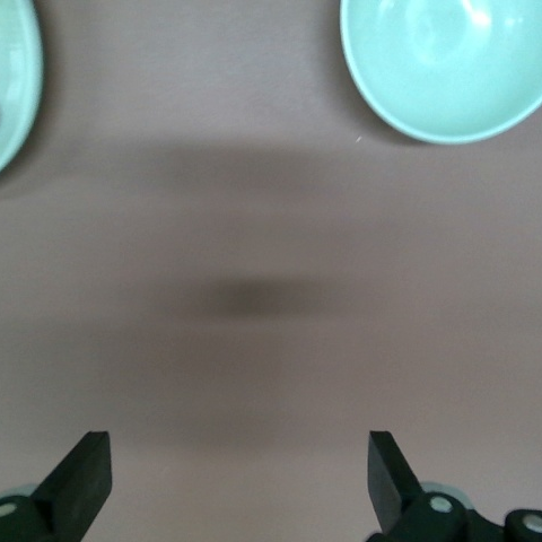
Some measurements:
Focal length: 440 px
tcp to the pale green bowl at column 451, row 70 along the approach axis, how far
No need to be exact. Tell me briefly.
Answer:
13 cm.
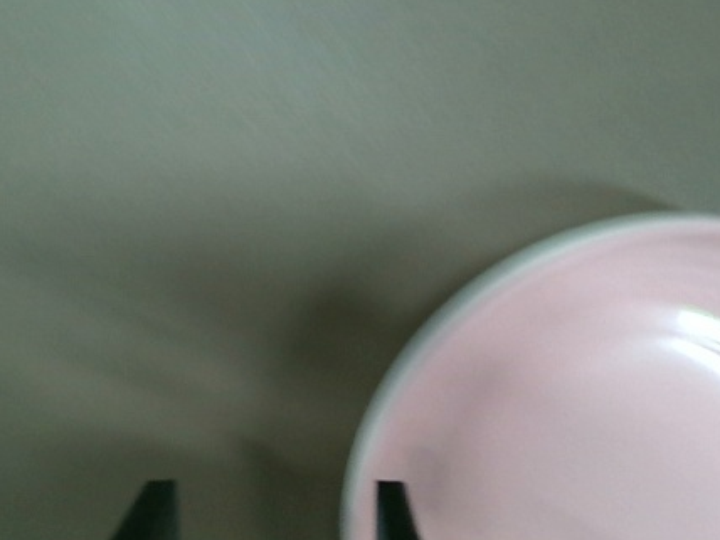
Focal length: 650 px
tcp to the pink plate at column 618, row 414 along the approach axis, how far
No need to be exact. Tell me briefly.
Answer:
6 cm.
